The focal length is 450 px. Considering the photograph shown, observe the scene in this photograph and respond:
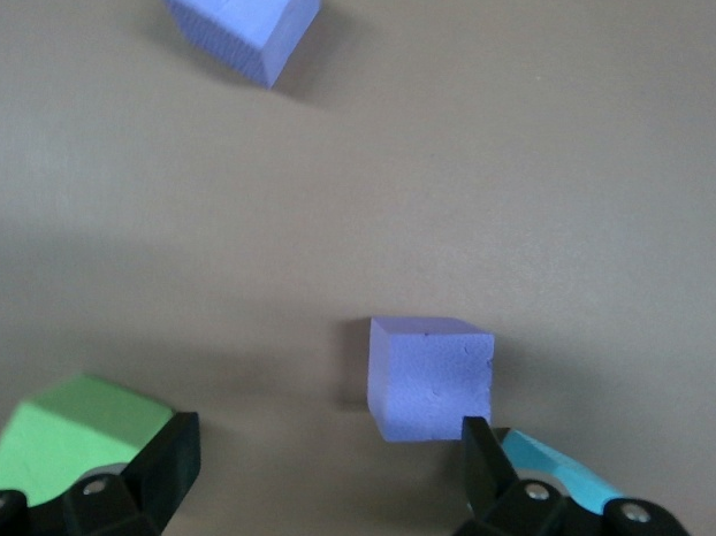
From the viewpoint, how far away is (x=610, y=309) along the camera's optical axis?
31.3 centimetres

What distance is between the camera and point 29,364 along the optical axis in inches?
10.37

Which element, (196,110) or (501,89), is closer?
(196,110)

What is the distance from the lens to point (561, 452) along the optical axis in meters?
0.284

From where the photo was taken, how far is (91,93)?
26.4 centimetres

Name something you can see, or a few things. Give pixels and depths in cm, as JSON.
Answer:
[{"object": "purple block", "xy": [431, 380], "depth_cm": 23.1}, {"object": "green block", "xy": [74, 431], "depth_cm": 21.3}]

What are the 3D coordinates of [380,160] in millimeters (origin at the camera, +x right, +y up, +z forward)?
(14, 69, 287)

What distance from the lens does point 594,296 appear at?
1.020ft

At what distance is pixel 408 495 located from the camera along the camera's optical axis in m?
0.297

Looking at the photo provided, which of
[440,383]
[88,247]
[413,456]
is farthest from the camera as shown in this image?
[413,456]

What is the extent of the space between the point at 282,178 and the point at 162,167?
0.072 m

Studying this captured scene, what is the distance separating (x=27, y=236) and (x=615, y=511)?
1.014 ft

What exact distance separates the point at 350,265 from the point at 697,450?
0.958 ft

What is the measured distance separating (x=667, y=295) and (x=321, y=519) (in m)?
0.288

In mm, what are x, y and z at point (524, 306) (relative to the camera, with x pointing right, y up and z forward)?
(114, -26, 304)

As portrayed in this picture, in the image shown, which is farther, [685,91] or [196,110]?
[685,91]

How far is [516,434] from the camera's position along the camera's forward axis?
0.287 m

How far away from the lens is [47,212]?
26.2 centimetres
